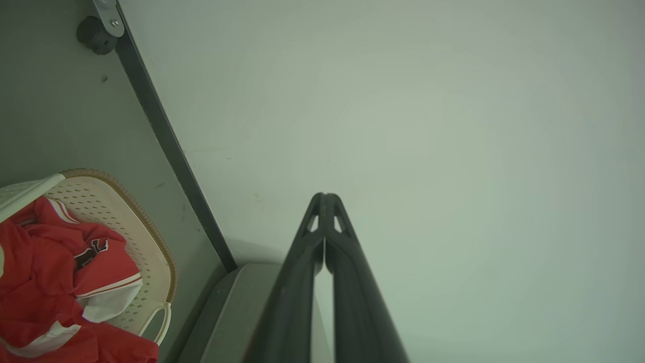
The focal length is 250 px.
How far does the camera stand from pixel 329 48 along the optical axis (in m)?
0.473

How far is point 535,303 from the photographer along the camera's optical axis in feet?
2.754

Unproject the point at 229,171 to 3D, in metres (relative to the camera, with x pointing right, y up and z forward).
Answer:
(-0.267, 0.060, 0.655)

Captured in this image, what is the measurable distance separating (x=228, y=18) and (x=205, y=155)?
326 millimetres

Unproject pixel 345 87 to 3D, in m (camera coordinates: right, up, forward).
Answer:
(0.041, 0.226, 0.515)

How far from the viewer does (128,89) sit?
1.726 feet

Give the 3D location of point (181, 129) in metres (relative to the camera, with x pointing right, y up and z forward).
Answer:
(-0.368, 0.161, 0.595)

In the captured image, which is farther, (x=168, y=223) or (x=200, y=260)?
(x=200, y=260)

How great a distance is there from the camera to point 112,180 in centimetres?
34.1

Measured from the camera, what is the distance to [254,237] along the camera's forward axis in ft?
2.596

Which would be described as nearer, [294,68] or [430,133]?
[294,68]

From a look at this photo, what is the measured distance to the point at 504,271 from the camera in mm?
775

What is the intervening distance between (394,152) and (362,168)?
3.44 inches

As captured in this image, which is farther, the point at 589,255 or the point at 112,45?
the point at 589,255

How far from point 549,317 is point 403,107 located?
1011 millimetres

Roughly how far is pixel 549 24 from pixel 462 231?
515 mm

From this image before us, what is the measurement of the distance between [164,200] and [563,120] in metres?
0.986

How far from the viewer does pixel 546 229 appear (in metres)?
0.666

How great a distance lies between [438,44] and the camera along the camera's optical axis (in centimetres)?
45.6

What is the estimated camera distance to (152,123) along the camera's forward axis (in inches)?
22.98

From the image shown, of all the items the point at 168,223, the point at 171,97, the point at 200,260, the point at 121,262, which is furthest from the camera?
the point at 200,260

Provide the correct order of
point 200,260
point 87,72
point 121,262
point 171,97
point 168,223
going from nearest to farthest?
point 121,262 < point 87,72 < point 171,97 < point 168,223 < point 200,260

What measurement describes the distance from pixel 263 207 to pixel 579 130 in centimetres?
80.4
